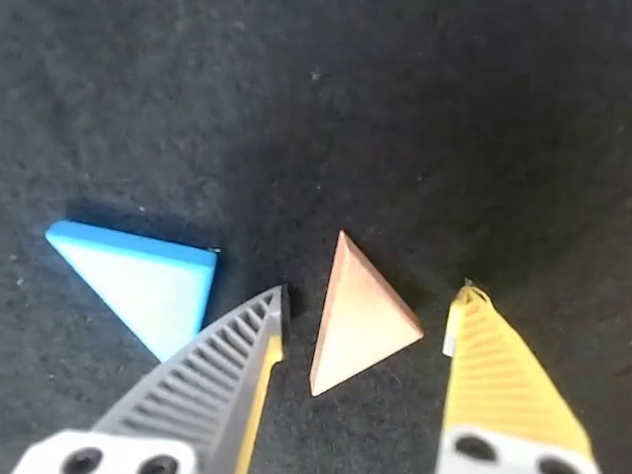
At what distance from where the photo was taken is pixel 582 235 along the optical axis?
10.8cm

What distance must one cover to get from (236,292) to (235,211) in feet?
0.07

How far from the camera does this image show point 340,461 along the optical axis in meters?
0.15

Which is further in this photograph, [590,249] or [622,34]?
[590,249]

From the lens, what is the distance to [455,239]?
106mm

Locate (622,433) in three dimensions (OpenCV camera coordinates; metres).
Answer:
(0.102, 0.065, 0.155)

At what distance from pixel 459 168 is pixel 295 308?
51mm

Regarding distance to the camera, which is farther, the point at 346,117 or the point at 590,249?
the point at 590,249

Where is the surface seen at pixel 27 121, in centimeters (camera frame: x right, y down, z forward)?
(-5.4, -2.2, 8.6)

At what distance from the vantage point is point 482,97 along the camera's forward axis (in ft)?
0.29

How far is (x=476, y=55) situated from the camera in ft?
0.28

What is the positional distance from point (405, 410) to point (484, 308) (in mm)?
47

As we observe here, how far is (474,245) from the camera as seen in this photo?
0.11 m

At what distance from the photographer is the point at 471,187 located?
10.0 cm

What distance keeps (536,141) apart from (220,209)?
0.07 m

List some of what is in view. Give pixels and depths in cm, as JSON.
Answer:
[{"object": "light blue triangle", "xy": [142, 282], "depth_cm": 10.0}, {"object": "pale pink triangle", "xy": [362, 317], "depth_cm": 10.8}]

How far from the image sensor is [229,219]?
100mm
